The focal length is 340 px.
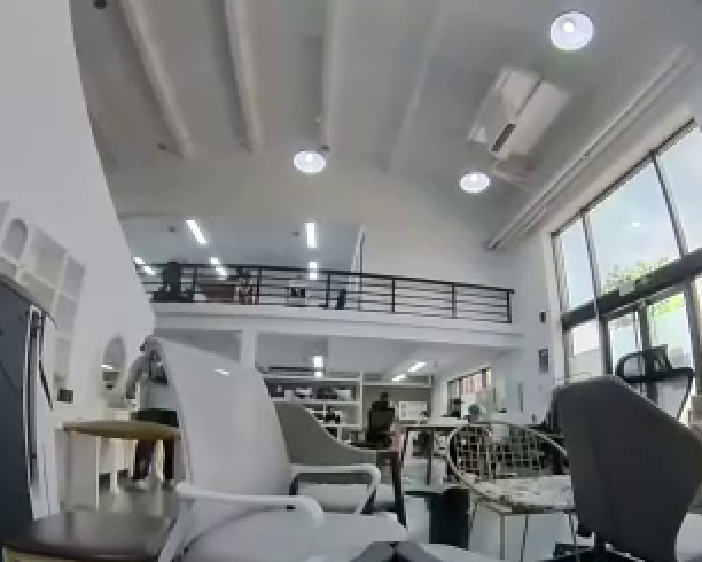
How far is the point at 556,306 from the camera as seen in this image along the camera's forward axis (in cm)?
518.8

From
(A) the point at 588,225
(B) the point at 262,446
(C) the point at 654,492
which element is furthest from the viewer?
(A) the point at 588,225

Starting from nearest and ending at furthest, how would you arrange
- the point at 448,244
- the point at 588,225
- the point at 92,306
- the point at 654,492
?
the point at 654,492, the point at 92,306, the point at 588,225, the point at 448,244

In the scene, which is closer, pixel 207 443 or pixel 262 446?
pixel 207 443

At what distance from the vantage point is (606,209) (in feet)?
15.288

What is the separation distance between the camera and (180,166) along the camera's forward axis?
19.520 ft

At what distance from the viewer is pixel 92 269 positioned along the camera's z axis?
2.822 metres

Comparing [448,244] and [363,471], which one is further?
[448,244]

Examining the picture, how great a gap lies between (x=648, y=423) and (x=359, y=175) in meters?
6.157

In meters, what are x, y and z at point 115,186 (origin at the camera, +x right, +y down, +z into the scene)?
(-4.127, -1.822, 5.726)

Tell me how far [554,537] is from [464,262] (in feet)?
18.474

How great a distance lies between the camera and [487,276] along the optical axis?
243.29 inches

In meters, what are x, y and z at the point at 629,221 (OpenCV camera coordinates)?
(3.915, -1.061, 4.177)

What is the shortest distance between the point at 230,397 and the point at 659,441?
98.8 cm

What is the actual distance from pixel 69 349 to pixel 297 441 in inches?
95.53

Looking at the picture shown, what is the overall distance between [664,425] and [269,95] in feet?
19.855

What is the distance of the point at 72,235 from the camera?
2.466m

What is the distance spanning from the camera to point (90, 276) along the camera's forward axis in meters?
2.773

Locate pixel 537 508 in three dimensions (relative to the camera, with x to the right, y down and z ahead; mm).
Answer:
(520, 610, 731)

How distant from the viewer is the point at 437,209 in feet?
20.848

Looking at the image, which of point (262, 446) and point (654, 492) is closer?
point (654, 492)

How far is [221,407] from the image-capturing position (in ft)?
2.548

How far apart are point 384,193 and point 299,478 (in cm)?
579.2
